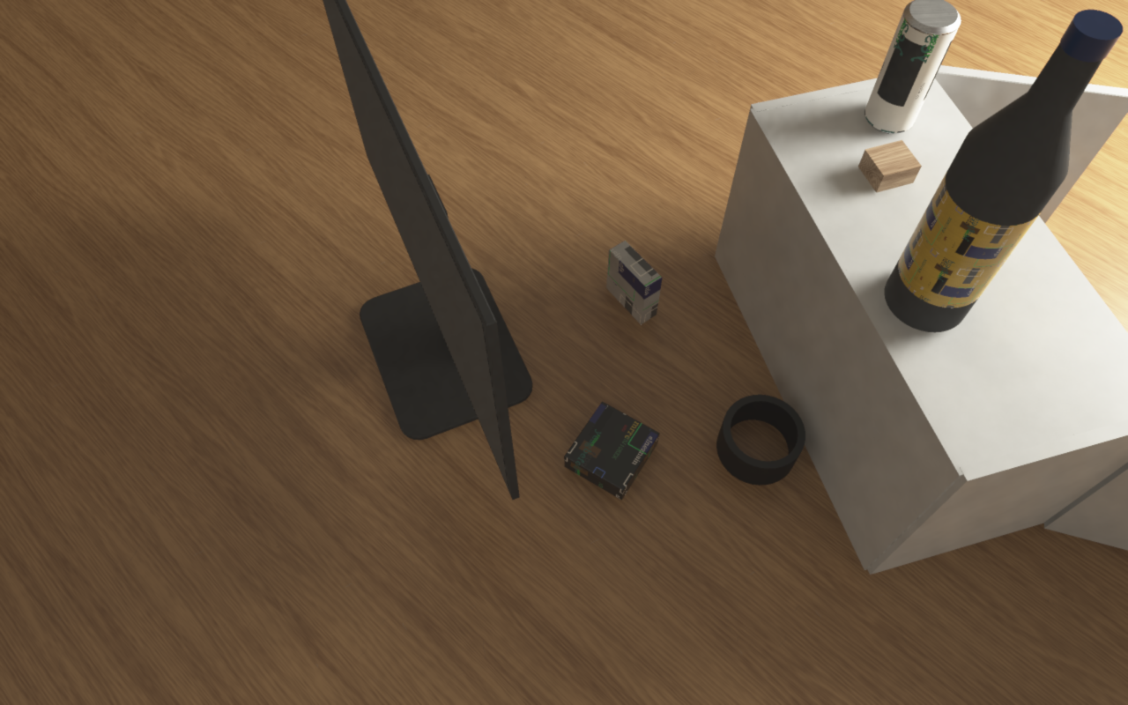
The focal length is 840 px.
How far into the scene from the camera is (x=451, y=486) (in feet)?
3.182

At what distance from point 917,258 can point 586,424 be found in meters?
0.414

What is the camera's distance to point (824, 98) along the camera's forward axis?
3.050 feet

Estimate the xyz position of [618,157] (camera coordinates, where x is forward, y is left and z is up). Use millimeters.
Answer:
(1241, -80, 289)

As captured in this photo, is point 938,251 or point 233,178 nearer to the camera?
point 938,251

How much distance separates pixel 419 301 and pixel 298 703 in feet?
1.625

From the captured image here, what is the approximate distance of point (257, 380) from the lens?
3.428 ft

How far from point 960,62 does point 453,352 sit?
39.24 inches

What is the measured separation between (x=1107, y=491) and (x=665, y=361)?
48.6 centimetres

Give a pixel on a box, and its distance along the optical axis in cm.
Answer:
(612, 449), 95.9 cm

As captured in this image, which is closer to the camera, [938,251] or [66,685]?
[938,251]

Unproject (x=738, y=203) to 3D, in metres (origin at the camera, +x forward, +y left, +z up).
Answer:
(1.019, -0.212, 0.182)

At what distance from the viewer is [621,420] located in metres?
0.978

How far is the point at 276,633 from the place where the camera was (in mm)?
884

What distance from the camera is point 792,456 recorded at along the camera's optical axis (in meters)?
0.935

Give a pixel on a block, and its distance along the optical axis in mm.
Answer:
(889,166), 842 mm

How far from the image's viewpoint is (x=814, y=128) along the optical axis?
905mm

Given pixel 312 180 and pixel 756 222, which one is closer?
pixel 756 222

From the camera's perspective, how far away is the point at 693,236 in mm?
1162
